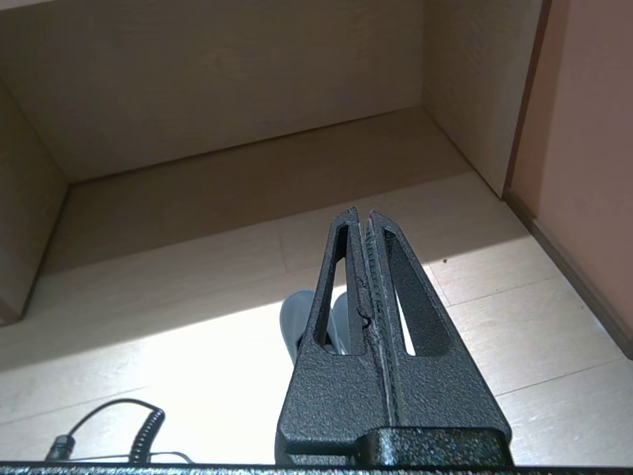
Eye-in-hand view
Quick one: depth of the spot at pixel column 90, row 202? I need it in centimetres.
128.7cm
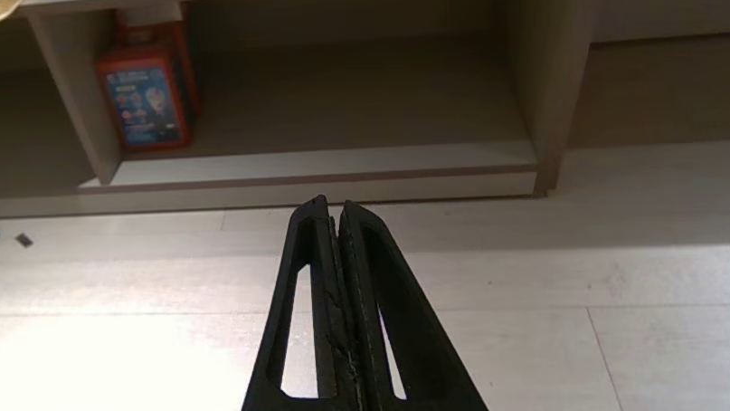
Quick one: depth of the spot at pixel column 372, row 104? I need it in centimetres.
121.8cm
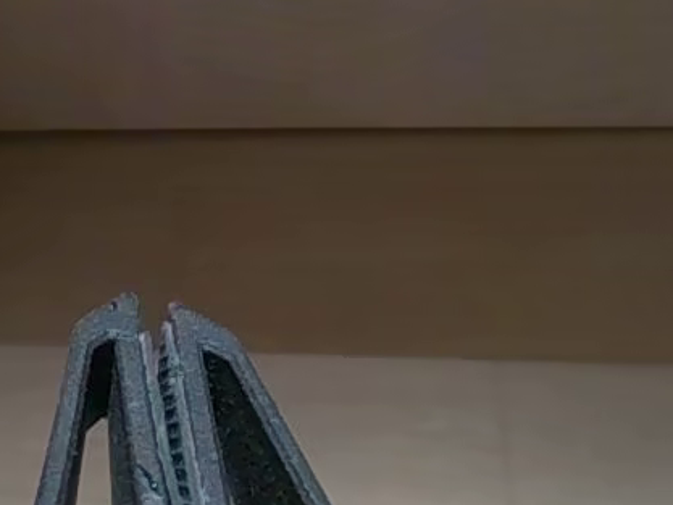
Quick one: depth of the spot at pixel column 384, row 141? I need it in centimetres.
132.2cm
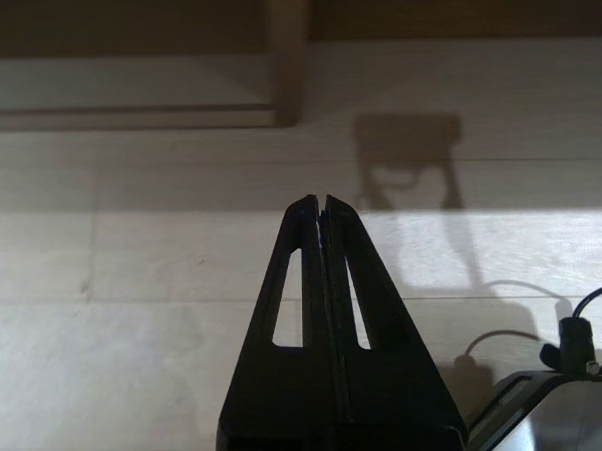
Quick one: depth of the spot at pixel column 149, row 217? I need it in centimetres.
64.5cm
